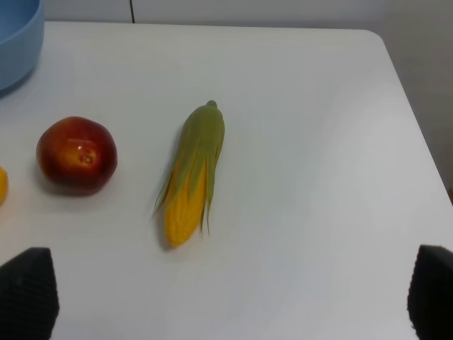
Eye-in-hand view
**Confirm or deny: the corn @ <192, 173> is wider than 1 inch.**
Yes

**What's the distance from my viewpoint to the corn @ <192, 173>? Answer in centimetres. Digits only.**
44.2

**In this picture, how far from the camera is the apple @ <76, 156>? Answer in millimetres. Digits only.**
417

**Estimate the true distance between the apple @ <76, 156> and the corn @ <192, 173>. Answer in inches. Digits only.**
4.5

